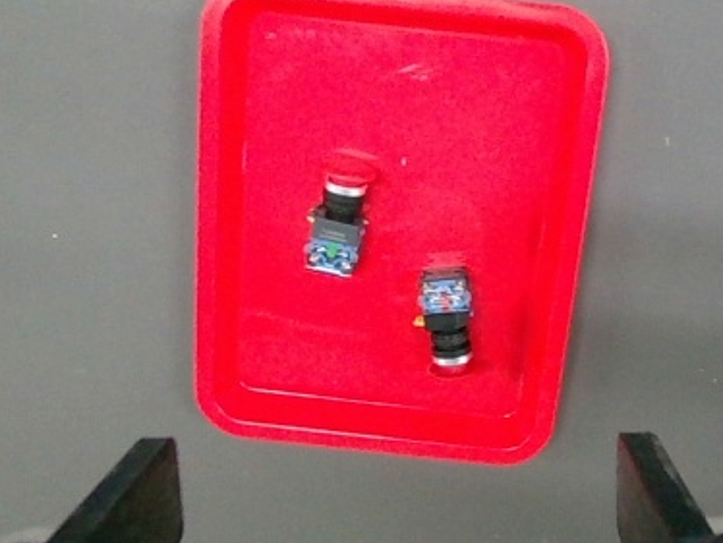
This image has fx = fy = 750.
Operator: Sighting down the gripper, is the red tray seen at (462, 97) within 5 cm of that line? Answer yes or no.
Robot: no
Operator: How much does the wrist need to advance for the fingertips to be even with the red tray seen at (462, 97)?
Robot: About 14 in, forward only.
